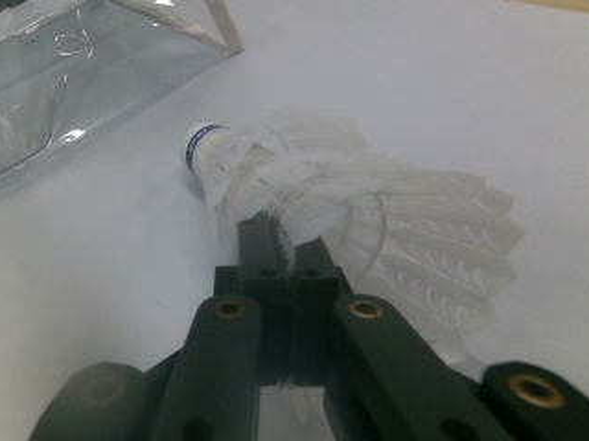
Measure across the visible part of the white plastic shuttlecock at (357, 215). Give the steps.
Real size ≈ 13.1 cm
Edges: (192, 131), (500, 288)
Size in the image = √((500 − 192)² + (288 − 131)²) = 346 px
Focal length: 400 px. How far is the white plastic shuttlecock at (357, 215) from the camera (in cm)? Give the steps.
Depth = focal length × real size ÷ size in the image = 400 × 13.1 ÷ 346 = 15.1 cm
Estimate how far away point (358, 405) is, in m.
0.06
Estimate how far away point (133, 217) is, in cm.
18.0
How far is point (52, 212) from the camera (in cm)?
19.2
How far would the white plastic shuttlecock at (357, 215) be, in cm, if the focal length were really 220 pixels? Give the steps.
Depth = focal length × real size ÷ size in the image = 220 × 13.1 ÷ 346 = 8.3 cm
